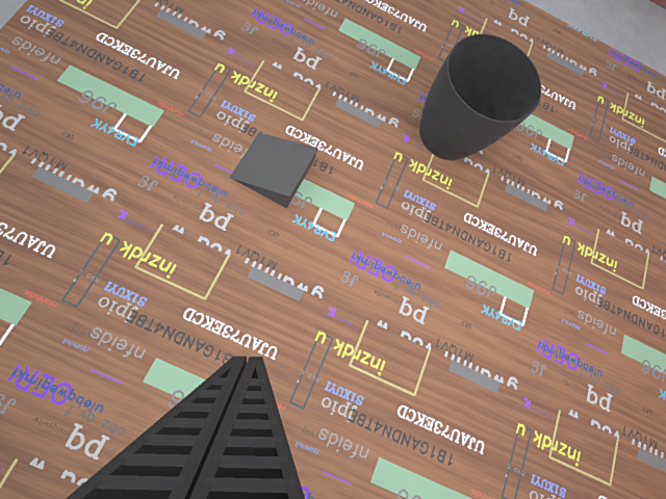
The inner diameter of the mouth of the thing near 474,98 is 9.0 cm.
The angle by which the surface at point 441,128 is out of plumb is 7°.
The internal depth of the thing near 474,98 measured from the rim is 9.2 cm.
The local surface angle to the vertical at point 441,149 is 14°.
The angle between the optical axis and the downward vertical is 19°.
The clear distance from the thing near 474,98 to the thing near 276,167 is 11.4 cm.
